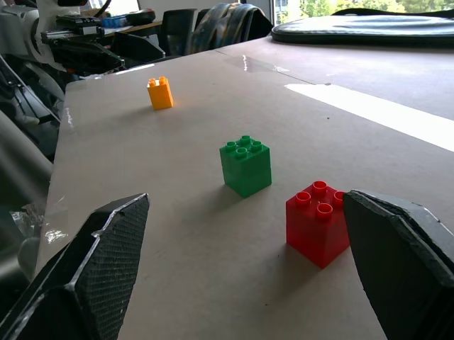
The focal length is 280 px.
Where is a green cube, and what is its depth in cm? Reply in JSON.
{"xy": [245, 157], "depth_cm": 21.7}
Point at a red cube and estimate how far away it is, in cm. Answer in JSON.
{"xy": [317, 234], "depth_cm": 15.8}
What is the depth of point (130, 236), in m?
0.084
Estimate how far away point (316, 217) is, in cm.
15.6
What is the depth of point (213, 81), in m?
0.514
